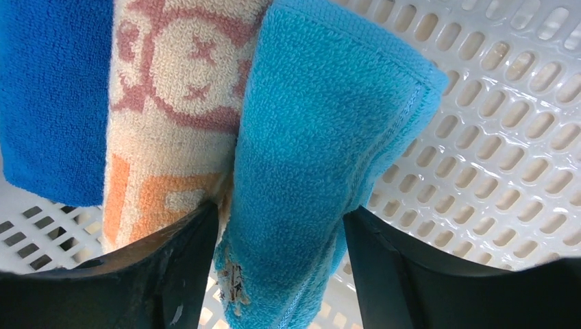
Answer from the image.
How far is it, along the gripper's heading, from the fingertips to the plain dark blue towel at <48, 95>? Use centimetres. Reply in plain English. 2.3 centimeters.
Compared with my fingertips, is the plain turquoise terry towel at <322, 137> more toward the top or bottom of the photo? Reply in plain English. The plain turquoise terry towel at <322, 137> is closer to the top edge than the fingertips.
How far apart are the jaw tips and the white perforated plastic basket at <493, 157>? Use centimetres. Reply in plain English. About 9.7 centimeters from the white perforated plastic basket at <493, 157>.
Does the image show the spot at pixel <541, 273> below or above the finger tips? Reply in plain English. In the image, the spot at pixel <541, 273> is below the finger tips.
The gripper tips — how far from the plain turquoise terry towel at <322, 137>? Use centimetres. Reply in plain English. 6.5 centimeters in a straight line.
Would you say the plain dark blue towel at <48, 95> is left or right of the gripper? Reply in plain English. Confirmed: left.
